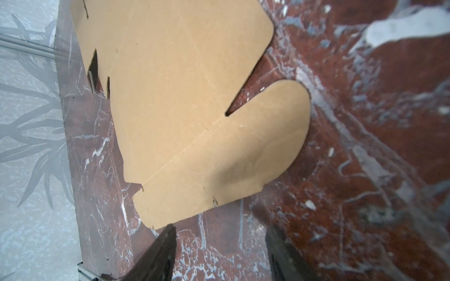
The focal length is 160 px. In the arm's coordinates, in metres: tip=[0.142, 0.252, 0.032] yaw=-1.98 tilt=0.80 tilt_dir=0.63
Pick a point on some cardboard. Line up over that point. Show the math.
Cardboard: pixel (178, 53)
Spot straight below the gripper: (237, 216)
Offset right in the picture: about -0.059 m
Offset up in the picture: about 0.117 m
Picture right, in the arm's axes = (cos(yaw), sin(yaw)) = (cos(-1.98), sin(-1.98)) = (-0.398, -0.917)
Picture up, in the arm's axes = (-sin(yaw), cos(yaw)) = (0.917, -0.398)
Move = offset right * picture right + offset up * picture up = -0.059 * (-0.398, -0.917) + 0.117 * (0.917, -0.398) = (0.131, 0.008) m
Target = tip + move = (0.142, 0.252) + (0.131, 0.008) = (0.273, 0.260) m
Distance to move = sqrt(0.131^2 + 0.008^2) = 0.131 m
Lined up before moving (within 0.02 m)? 0.131 >= 0.02, so no
